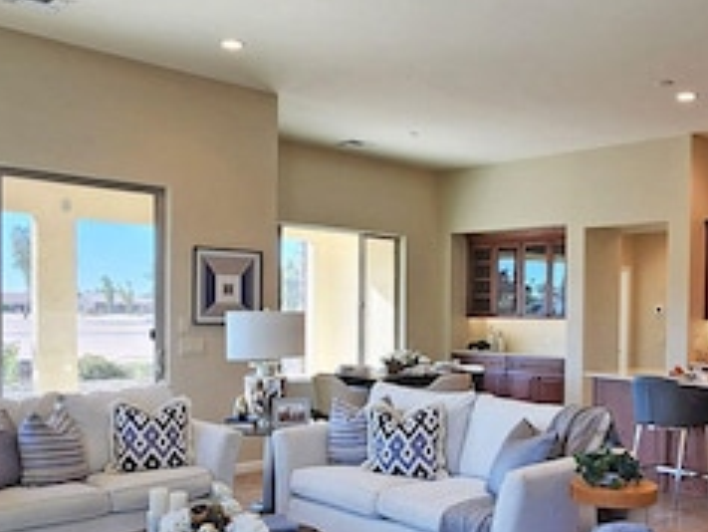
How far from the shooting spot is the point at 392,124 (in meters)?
7.96

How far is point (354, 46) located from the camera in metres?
5.77

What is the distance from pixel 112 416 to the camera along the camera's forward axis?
15.8 ft

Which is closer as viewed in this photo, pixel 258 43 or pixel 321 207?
pixel 258 43

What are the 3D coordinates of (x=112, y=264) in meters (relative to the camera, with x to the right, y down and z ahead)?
(-1.75, 0.02, 6.50)

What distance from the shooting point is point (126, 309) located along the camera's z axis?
6543 mm

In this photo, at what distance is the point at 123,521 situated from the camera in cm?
438

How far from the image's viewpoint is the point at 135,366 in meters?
6.57

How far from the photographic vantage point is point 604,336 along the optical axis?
887cm

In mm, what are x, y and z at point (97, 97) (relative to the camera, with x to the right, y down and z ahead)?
(-1755, -1167, 6303)

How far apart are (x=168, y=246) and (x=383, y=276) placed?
3668 mm

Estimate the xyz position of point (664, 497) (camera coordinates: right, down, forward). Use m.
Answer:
(2.31, 1.71, 5.67)

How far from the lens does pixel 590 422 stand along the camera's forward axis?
3821mm

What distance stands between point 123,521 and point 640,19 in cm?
411

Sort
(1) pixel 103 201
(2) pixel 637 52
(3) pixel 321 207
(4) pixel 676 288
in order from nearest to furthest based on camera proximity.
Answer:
(2) pixel 637 52
(1) pixel 103 201
(4) pixel 676 288
(3) pixel 321 207

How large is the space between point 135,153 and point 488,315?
500cm

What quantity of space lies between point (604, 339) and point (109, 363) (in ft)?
17.1

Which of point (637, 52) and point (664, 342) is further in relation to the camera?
point (664, 342)

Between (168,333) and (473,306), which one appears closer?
(168,333)

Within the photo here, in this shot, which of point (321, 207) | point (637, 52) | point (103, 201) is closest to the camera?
point (637, 52)

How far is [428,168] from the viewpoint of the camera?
33.5 feet

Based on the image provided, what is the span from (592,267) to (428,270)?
222cm

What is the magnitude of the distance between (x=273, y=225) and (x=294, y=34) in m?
1.96
